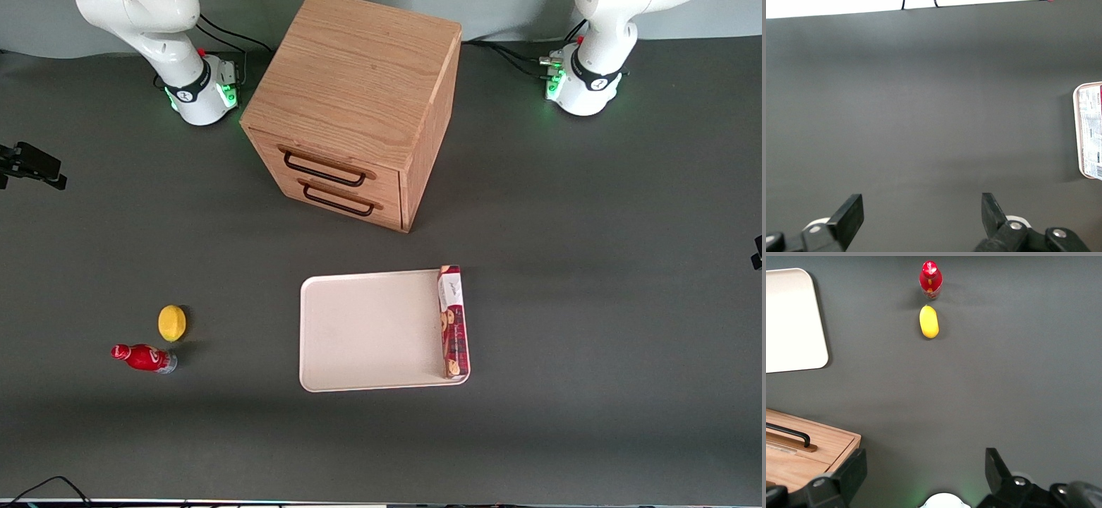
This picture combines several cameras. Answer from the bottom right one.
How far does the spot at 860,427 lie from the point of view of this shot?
63 cm

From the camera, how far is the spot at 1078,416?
64 cm

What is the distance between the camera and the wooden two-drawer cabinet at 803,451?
50 cm

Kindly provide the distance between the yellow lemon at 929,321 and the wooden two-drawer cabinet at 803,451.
46 cm

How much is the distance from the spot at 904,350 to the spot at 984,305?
26 cm

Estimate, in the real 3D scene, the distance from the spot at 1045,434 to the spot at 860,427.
60 cm

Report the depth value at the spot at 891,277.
54 cm

